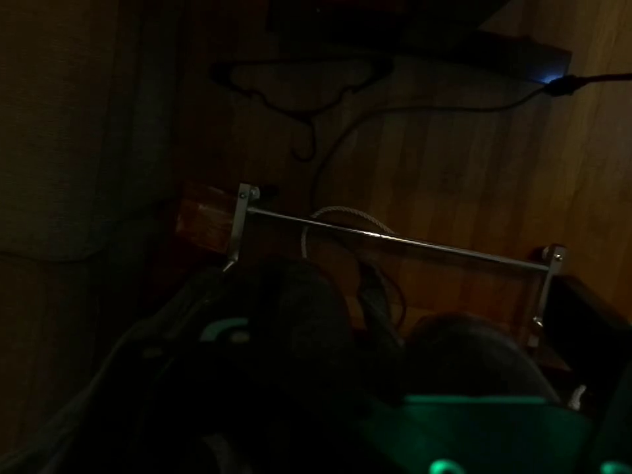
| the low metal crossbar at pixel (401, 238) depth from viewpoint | 1213 millimetres |
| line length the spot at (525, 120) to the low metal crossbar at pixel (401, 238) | 411 millimetres |
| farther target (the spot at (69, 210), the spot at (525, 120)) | the spot at (525, 120) |
